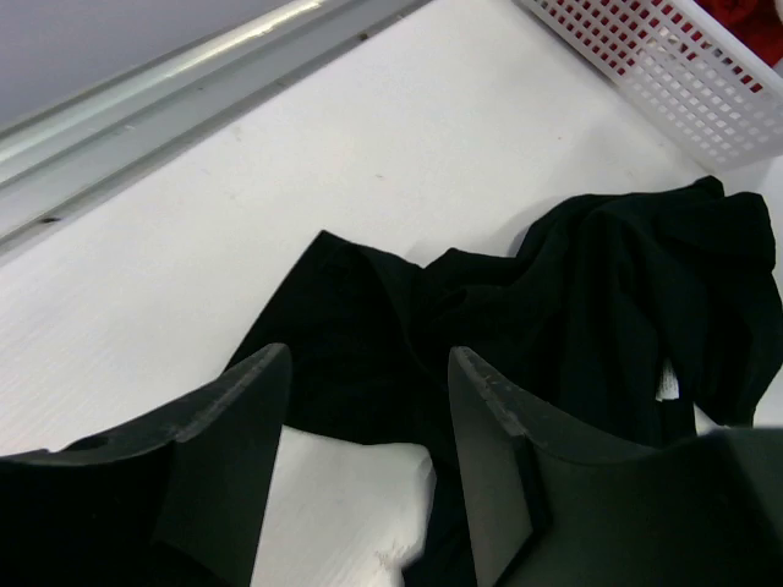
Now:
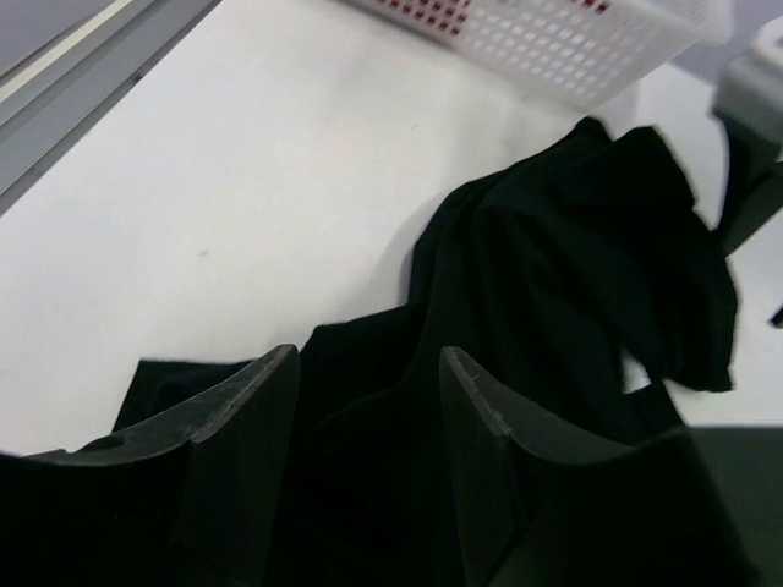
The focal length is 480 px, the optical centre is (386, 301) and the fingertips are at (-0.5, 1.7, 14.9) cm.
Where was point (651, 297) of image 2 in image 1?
[706, 330]
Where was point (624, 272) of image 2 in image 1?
[691, 301]
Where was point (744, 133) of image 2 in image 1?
out of view
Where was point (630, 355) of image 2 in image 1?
[671, 369]
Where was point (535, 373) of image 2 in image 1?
[591, 344]
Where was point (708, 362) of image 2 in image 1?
[736, 397]
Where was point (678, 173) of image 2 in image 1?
[769, 239]
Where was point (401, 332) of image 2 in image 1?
[507, 273]
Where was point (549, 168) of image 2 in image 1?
[659, 203]
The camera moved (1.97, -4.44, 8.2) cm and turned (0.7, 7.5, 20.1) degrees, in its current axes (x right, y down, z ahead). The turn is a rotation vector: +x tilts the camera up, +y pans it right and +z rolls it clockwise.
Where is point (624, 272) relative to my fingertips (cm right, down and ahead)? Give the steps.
Match in image 1: (691, 301)
Lens distortion: small
With the camera's turn undone = (691, 301) rotated by (-0.7, -7.5, -20.1) degrees = (594, 219)
Shift in y = 219 − 272 = -53 px
Pixels from centre = 219 − 301 = -82 px
Depth = (focal length × move down − pixels from centre × move ahead) ÷ shift = (480 × (-4.44) − (-82) × 8.2) ÷ (-53) = (-2131.2 − (-672.4)) ÷ (-53) = -1458.8 ÷ (-53) = 27.5 cm
Right of the camera ≈ 13.8 cm
Down from the camera ≈ -1.7 cm
From the fingertips = (right, down, depth) − fingertips = (13.8, -1.7, 27.5) − (-0.5, 1.7, 14.9) = (14.3, -3.4, 12.6) cm
Between the fingers? no
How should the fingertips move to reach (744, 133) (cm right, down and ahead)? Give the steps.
Match in image 1: out of view, so can't triangulate
Depth ≈ 23.8 cm
Right of the camera ≈ 18.0 cm
Down from the camera ≈ -8.4 cm
From the fingertips = (right, down, depth) − fingertips = (18.0, -8.4, 23.8) − (-0.5, 1.7, 14.9) = (18.5, -10.1, 8.9) cm
Between the fingers? no
